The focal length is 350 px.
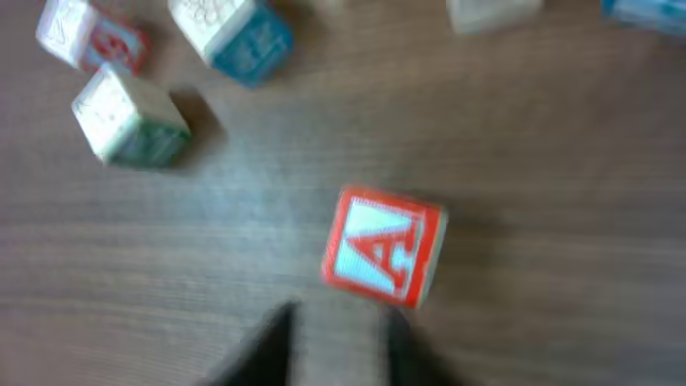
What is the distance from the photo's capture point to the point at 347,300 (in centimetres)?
13.3

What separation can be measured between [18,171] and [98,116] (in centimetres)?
12.1

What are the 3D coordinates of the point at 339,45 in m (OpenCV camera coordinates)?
(0.000, -0.061, 0.145)

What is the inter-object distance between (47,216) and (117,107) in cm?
11.0

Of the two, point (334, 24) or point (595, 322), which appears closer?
point (595, 322)

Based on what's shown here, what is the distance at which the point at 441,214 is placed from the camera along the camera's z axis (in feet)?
0.32

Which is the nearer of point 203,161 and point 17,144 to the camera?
point 203,161

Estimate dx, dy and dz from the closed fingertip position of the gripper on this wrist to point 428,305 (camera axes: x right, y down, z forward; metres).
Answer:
(0.031, 0.005, 0.028)

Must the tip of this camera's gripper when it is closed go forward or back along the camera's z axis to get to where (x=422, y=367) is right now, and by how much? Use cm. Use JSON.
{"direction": "back", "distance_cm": 3.4}

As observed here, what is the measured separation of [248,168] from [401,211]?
0.08 m

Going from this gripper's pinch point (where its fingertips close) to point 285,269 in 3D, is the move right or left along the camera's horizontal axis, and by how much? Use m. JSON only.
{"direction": "left", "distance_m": 0.022}

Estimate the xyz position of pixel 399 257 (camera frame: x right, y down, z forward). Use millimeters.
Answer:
(17, 19, 98)

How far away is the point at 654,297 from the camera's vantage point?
101mm

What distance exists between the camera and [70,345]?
0.610 feet

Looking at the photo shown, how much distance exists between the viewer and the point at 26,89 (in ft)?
0.73

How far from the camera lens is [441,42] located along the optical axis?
13.0 cm

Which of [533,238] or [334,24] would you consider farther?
[334,24]

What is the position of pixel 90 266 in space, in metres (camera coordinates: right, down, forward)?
(-0.135, 0.040, 0.186)

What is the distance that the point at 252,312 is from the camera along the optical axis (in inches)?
5.82

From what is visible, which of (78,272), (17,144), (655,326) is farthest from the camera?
(17,144)

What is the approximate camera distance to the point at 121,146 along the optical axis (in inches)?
5.80

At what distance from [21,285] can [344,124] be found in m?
0.22

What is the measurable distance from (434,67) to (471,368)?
0.11 m

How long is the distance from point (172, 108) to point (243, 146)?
42 mm

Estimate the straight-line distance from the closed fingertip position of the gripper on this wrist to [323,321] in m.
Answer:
0.04

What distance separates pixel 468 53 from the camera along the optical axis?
126 mm

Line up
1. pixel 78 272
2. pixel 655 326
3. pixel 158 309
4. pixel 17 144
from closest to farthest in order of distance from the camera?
1. pixel 655 326
2. pixel 158 309
3. pixel 78 272
4. pixel 17 144
